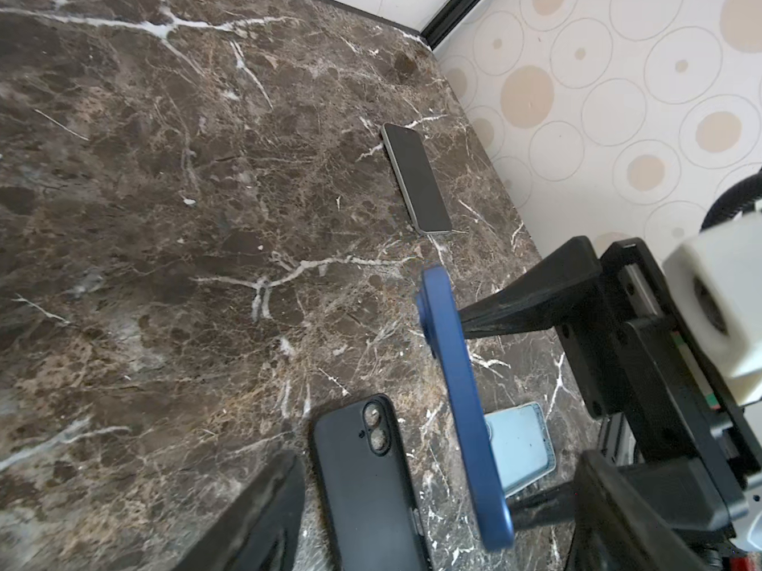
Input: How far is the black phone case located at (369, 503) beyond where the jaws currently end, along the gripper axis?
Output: 11.5 cm
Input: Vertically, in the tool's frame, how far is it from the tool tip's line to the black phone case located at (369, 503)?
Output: down: 19.4 cm
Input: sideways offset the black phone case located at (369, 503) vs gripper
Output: left: 4.8 cm
